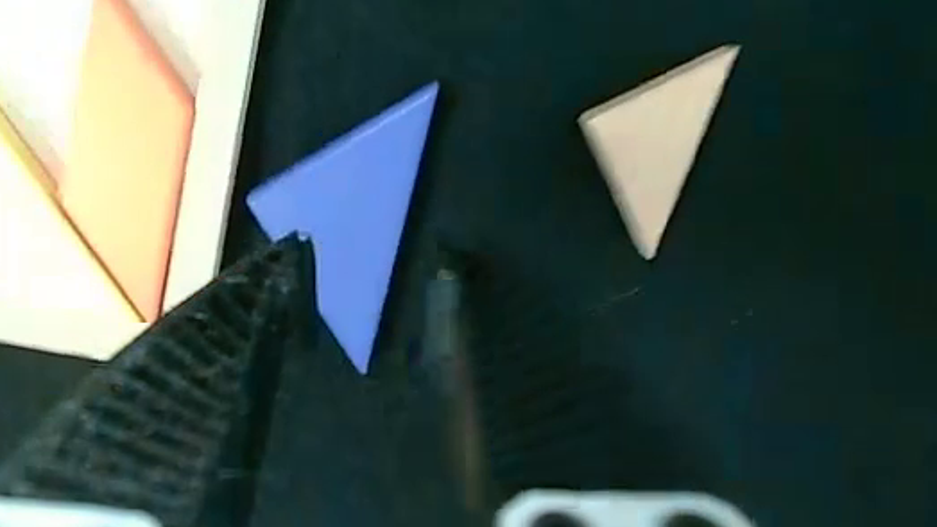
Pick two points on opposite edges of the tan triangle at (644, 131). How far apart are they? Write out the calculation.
Actual size ≈ 2.4 cm
Edge pixels: (589, 109), (695, 153)
Apparent size = √((695 - 589)² + (153 - 109)²) = 115 px
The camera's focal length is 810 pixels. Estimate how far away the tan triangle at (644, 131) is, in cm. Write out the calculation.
Distance = focal length · actual size / apparent size = 810 · 2.4 / 115 = 16.9 cm
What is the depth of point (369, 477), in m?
0.194
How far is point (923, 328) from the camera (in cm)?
19.1
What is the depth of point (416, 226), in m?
0.186
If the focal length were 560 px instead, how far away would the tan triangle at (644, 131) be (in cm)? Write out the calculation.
Distance = focal length · actual size / apparent size = 560 · 2.4 / 115 = 11.7 cm
